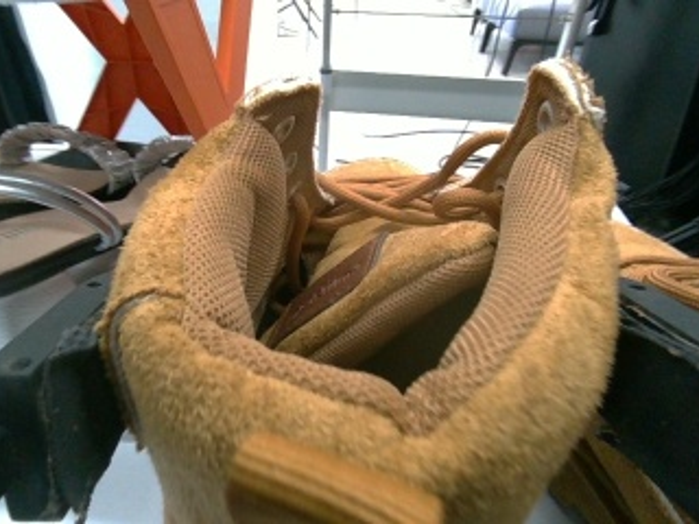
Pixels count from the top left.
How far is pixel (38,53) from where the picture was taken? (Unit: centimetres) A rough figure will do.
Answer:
about 152 cm
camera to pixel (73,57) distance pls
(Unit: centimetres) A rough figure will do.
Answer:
about 153 cm
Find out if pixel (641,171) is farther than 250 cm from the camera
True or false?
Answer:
false
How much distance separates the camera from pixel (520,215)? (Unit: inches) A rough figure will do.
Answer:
about 3 in
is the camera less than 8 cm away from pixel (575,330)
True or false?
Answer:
true
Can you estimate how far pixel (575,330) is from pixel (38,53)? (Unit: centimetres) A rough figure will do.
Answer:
about 195 cm
